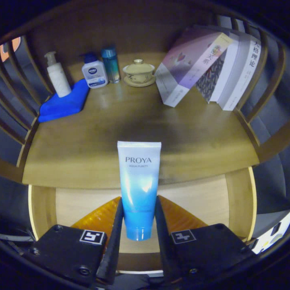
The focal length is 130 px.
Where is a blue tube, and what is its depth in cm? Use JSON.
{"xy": [139, 181], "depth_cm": 11.7}
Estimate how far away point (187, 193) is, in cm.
27.9
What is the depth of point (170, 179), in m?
0.19
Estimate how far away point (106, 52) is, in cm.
22.6
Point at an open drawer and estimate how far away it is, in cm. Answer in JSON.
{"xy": [202, 202], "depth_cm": 26.3}
